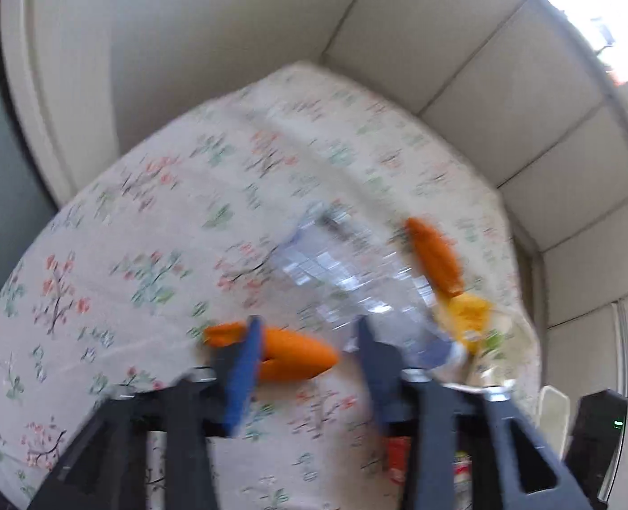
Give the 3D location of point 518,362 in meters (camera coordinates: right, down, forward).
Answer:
(0.289, 0.150, 0.288)

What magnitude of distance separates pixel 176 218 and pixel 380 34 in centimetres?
87.3

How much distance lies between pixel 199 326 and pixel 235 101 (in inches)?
9.67

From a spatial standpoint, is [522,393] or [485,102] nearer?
[522,393]

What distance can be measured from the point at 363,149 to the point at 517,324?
1.077 feet

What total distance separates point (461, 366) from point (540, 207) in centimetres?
96.3

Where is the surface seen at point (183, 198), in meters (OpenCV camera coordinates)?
(-0.104, -0.046, 0.200)

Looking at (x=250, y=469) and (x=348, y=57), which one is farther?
(x=348, y=57)

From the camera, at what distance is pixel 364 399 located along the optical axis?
193mm

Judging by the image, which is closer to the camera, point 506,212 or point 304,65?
point 304,65

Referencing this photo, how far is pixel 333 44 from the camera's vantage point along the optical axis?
74.5cm

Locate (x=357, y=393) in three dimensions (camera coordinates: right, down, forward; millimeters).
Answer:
(34, 107, 193)

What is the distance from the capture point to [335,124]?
30.5cm

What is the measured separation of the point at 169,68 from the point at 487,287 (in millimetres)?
545

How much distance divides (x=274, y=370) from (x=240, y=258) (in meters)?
0.09

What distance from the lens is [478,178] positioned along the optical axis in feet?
1.34

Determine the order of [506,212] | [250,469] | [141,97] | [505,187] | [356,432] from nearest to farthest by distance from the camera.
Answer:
[250,469] < [356,432] < [141,97] < [505,187] < [506,212]

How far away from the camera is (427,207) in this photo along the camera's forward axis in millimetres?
305

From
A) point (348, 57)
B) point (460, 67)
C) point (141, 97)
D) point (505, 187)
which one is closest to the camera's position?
point (141, 97)

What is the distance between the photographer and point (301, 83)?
0.33m

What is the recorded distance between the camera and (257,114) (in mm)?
266

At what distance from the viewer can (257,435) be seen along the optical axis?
6.04 inches

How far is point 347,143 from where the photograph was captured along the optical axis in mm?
295
